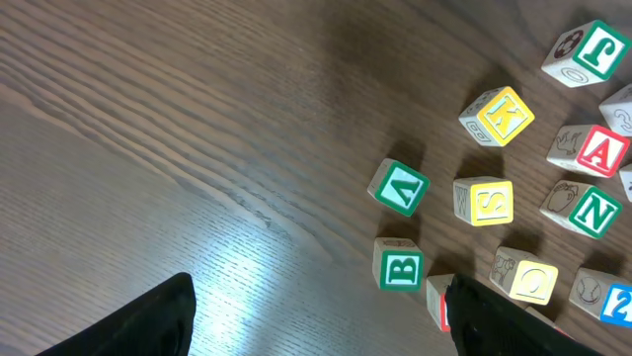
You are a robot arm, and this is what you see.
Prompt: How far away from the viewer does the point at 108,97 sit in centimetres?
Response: 24.4

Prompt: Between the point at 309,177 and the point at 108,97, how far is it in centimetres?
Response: 16.7

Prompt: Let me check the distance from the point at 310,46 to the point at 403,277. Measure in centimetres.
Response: 18.3

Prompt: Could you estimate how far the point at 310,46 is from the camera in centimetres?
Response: 24.1

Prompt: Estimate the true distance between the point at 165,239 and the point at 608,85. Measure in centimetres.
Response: 36.7

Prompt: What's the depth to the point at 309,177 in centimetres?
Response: 25.2

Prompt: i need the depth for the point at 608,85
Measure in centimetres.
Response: 24.4

